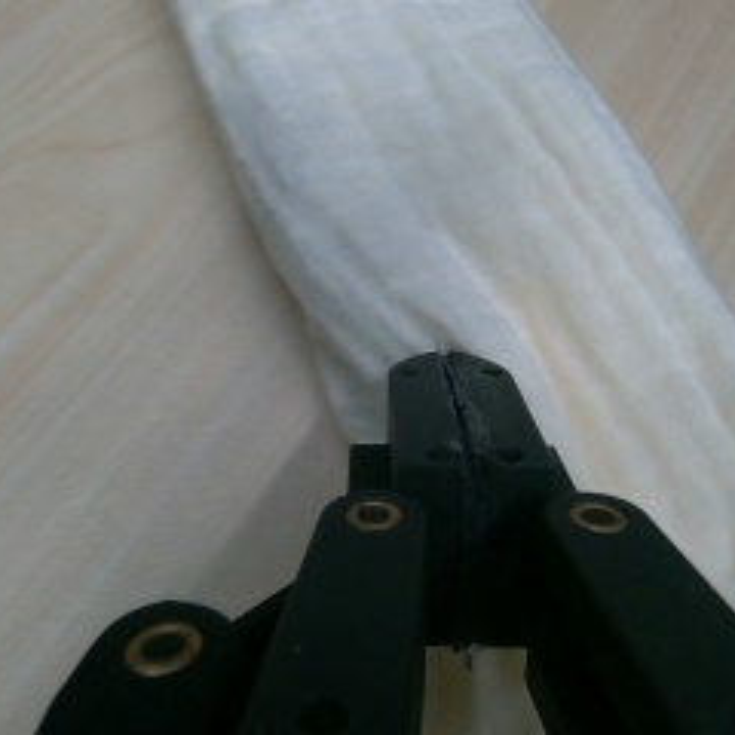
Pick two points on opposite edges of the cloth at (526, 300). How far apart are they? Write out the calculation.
Real size ≈ 7.0 cm
Edge pixels: (335, 407), (678, 217)
Size in the image = sqrt((678 - 335)^2 + (407 - 217)^2) = 392 px
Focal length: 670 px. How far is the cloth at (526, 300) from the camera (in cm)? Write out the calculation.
Depth = focal length * real size / size in the image = 670 * 7.0 / 392 = 12.0 cm
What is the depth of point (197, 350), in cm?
12.5
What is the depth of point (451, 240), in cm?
11.5
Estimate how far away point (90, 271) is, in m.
0.130
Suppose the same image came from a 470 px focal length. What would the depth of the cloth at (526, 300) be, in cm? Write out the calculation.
Depth = focal length * real size / size in the image = 470 * 7.0 / 392 = 8.4 cm
